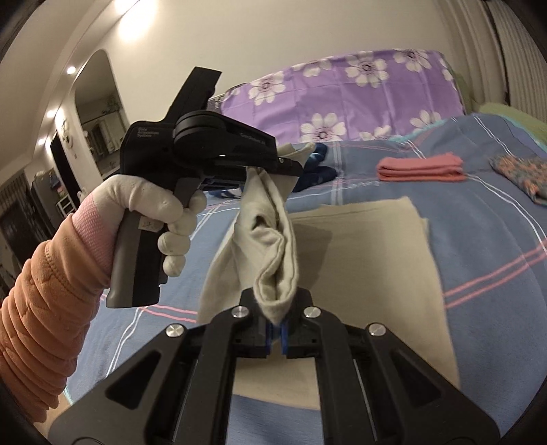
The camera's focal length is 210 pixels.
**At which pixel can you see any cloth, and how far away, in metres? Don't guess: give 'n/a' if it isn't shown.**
(369, 260), 0.24 m

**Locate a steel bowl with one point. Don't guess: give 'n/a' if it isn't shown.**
n/a

